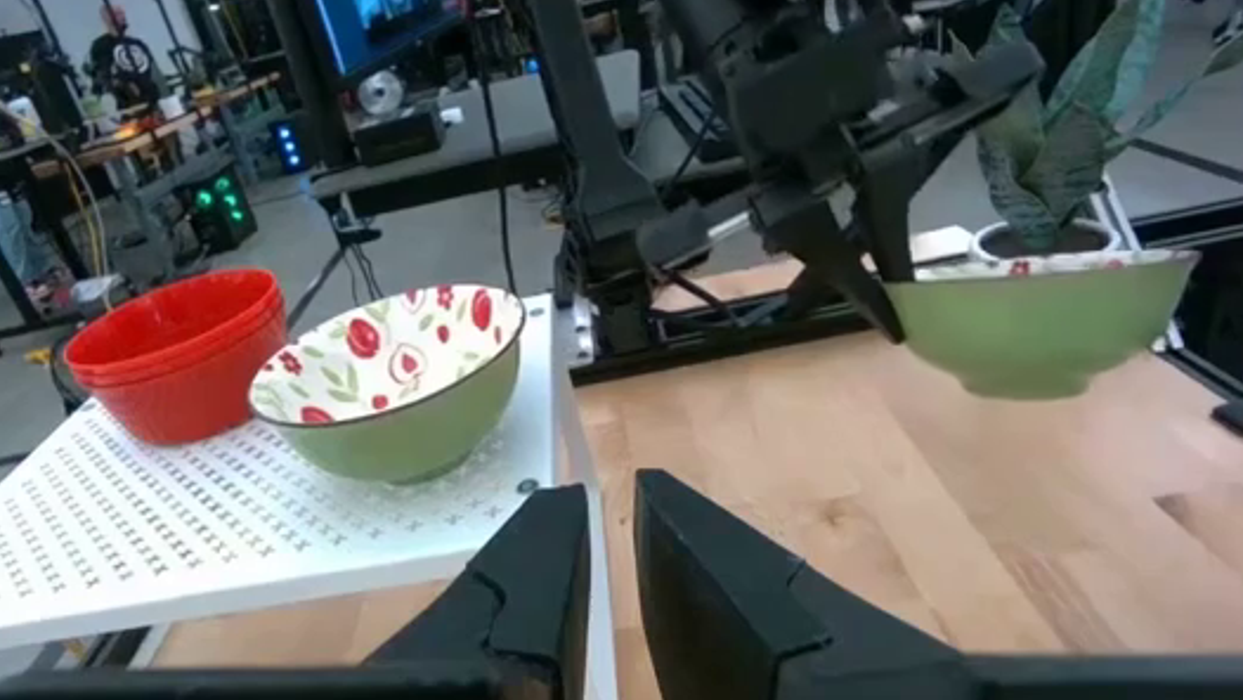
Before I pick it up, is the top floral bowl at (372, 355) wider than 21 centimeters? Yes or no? no
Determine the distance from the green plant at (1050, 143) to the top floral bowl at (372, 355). 46.9 centimeters
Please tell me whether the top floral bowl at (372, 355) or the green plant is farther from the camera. the green plant
